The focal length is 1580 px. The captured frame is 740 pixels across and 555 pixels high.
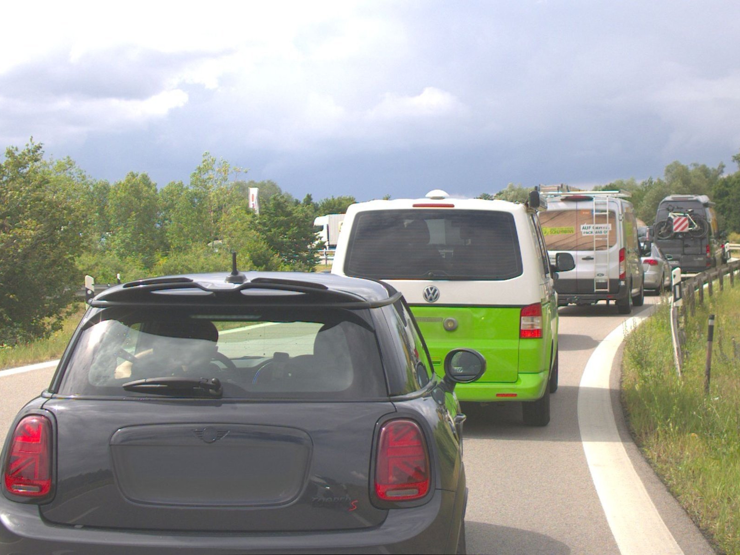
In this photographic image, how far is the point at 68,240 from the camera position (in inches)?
1329

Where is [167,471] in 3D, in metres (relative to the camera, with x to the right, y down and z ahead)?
(-0.67, 0.64, 5.26)

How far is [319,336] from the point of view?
17.7 feet

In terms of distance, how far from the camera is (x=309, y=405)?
5263 millimetres

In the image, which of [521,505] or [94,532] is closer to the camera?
[94,532]

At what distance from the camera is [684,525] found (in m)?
8.88

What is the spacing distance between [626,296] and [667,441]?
1985cm

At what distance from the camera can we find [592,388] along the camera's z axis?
1698cm

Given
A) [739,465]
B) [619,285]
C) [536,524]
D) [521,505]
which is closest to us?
[536,524]

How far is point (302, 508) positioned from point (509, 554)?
3017mm

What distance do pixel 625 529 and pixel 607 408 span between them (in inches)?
251

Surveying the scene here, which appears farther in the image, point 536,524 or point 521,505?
point 521,505

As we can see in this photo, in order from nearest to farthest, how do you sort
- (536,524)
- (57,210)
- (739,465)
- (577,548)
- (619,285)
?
(577,548)
(536,524)
(739,465)
(619,285)
(57,210)

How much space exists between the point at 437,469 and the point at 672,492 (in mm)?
5081

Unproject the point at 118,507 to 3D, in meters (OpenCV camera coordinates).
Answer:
(-0.84, 0.76, 5.27)

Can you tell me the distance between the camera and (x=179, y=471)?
5.26 metres

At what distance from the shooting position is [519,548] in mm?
8165

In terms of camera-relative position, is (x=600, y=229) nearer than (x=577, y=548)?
No

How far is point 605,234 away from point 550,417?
19704 mm

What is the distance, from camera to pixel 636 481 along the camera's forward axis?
10531 mm

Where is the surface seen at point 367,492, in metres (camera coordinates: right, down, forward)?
(-0.01, 0.71, 5.23)

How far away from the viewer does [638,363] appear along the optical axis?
65.3 ft

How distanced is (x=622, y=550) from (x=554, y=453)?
3762 mm
